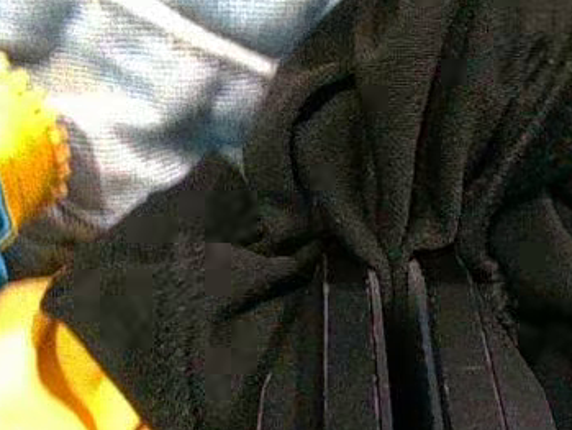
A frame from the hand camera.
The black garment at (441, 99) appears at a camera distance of 9.6 centimeters.
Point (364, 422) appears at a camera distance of 7.0 centimeters.
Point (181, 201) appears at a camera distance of 10.8 centimeters.
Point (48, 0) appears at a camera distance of 9.9 centimeters.
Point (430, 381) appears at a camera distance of 7.5 centimeters.
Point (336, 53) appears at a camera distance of 10.1 centimeters.
